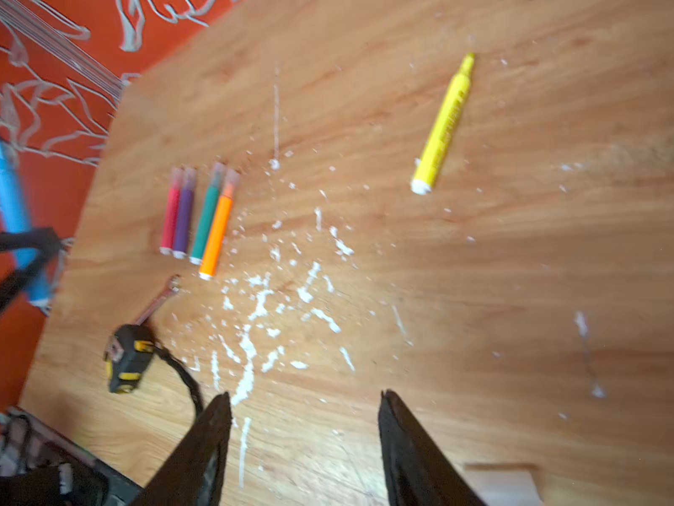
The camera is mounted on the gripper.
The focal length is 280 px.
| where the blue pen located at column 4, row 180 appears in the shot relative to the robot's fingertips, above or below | Above. |
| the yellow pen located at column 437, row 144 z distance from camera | 8.9 inches. |
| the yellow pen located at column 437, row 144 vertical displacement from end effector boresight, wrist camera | Up by 2.1 inches. |
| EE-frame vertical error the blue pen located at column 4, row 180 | Up by 1.4 inches. |
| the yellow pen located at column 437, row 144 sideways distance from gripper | Right by 4.3 inches. |
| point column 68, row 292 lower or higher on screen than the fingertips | Higher. |
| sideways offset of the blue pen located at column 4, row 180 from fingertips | Left by 8.3 inches. |
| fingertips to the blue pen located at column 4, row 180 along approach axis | 5.5 inches. |
